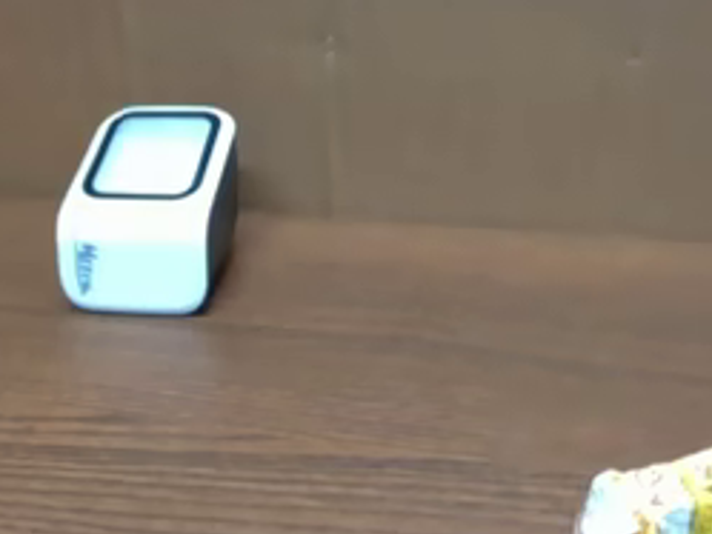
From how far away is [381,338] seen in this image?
19.91 inches

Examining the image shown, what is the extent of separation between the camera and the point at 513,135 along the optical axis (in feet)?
1.995

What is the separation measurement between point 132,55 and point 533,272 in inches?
12.40

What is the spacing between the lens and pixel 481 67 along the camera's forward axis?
59.3 centimetres

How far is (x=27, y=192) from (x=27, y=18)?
13.9cm

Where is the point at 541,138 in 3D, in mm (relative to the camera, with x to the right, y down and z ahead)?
(119, -83, 605)

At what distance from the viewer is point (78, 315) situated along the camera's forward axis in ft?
1.751

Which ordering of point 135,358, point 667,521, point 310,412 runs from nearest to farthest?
point 667,521 < point 310,412 < point 135,358

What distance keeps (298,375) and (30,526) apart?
15.3 cm

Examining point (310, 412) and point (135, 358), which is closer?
point (310, 412)

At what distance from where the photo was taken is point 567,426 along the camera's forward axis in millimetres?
432

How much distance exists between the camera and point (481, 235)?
62.3 centimetres

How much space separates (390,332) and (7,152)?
1.219 feet

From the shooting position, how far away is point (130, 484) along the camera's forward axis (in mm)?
397

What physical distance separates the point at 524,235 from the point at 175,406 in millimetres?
278

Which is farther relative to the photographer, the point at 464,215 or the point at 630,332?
the point at 464,215

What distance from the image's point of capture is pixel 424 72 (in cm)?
60.3

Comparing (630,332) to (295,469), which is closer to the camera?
(295,469)

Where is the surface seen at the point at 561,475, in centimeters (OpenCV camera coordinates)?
(8.7, 8.9, 40.3)

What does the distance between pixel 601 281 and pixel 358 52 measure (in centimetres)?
21.2

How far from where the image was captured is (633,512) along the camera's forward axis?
1.067 feet

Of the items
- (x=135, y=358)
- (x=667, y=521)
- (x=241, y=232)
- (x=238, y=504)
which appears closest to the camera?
(x=667, y=521)

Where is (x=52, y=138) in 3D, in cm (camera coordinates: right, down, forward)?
(-23.1, -9.8, 69.1)
